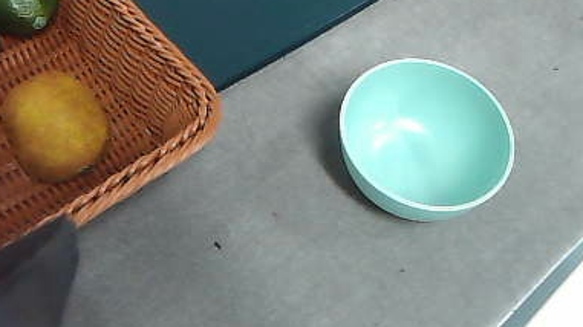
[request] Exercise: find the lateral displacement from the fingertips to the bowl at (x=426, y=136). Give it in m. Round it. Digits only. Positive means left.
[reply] -0.07
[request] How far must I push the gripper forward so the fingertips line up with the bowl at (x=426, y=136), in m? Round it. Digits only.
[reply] 0.36
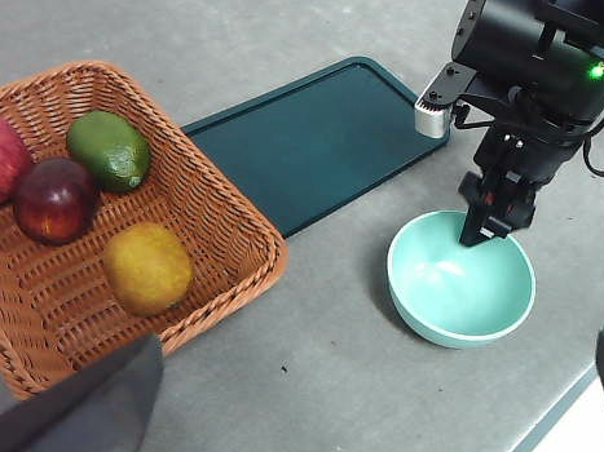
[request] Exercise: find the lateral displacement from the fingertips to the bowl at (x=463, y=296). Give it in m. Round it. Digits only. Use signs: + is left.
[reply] -0.07
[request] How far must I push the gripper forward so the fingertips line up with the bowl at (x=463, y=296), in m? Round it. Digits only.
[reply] 0.34
